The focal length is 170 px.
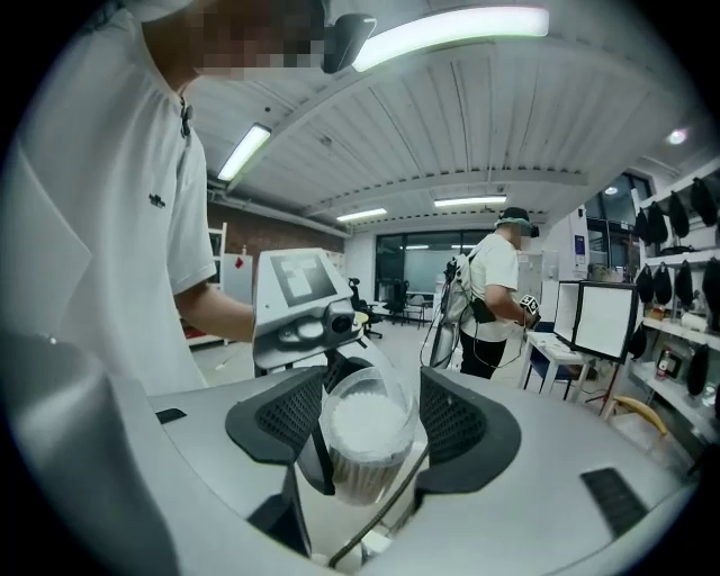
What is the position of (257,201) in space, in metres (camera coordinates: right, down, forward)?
(-2.448, -1.882, 3.146)

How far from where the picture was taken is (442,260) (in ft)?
14.033

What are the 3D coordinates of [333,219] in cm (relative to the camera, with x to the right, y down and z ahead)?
(-99.1, -194.3, 468.6)

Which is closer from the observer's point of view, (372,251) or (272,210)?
(272,210)

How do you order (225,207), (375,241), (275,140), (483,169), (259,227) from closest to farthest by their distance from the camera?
(275,140) → (483,169) → (225,207) → (259,227) → (375,241)

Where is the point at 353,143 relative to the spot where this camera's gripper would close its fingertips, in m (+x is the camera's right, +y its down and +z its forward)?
(-0.173, -1.893, 1.690)

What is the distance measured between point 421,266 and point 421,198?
188.1 centimetres

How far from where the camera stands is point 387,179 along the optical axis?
104.49 inches

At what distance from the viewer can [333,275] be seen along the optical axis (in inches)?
6.56

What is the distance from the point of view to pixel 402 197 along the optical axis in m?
3.268

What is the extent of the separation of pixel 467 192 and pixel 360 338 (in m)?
3.661

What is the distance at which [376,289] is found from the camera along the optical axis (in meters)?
5.239

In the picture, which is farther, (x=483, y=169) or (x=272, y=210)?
(x=272, y=210)

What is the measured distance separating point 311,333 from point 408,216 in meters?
4.792

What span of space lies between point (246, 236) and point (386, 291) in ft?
12.888

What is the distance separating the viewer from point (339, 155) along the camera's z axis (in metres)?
2.054

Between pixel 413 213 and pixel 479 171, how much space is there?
2.194 m

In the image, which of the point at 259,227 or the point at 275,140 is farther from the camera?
the point at 259,227

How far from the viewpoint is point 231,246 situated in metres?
2.856

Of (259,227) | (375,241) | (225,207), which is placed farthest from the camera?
(375,241)

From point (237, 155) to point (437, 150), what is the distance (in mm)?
2418

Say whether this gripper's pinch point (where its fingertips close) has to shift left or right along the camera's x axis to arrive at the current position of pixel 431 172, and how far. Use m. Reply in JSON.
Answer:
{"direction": "right", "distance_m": 1.016}

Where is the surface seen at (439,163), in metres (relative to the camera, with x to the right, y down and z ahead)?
(1.043, -1.802, 2.059)

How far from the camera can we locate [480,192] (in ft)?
8.534

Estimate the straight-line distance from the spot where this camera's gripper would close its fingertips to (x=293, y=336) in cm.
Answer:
6.2

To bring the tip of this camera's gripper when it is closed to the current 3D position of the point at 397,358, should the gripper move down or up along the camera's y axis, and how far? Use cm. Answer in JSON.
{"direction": "down", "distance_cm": 104.1}

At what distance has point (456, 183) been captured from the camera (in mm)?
2216
